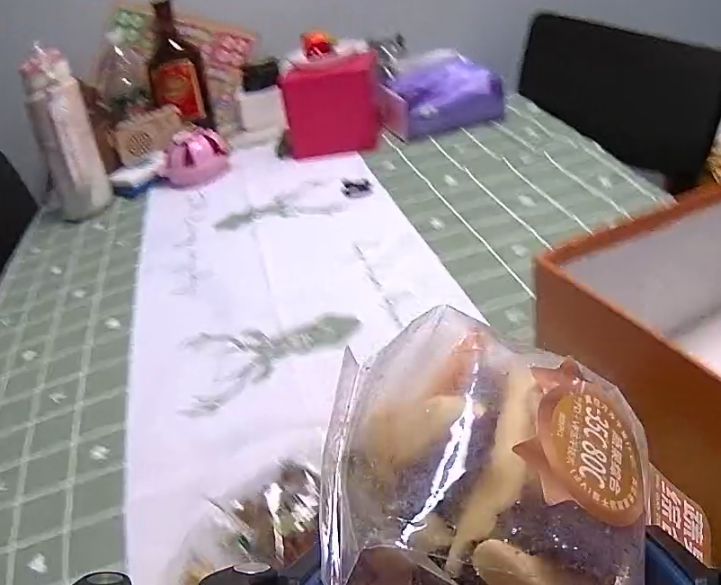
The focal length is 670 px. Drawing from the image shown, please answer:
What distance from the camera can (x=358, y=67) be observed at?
0.83 meters

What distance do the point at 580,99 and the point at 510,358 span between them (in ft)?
2.86

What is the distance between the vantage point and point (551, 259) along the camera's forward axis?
360mm

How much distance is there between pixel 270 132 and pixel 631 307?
75.9 centimetres

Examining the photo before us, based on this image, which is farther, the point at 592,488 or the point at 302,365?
the point at 302,365

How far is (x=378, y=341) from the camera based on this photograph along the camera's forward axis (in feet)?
1.69

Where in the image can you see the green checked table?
(43, 356)

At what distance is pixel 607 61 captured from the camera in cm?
86.0

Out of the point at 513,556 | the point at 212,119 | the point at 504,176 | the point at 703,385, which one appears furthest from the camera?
the point at 212,119

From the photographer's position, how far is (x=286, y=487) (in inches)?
13.49

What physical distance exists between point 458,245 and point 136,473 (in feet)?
1.14

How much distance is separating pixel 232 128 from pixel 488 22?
1.589ft

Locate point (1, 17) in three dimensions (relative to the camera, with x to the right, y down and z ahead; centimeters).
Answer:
(-62.6, -47.2, 94.9)

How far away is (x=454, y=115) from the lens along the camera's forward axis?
873 millimetres

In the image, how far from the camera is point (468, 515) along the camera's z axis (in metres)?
0.11

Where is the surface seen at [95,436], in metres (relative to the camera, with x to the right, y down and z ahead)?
(-0.210, 0.103, 0.487)

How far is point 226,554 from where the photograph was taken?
32.4 cm

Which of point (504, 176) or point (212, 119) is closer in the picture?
point (504, 176)

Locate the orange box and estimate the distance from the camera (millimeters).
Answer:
(690,410), 277 millimeters
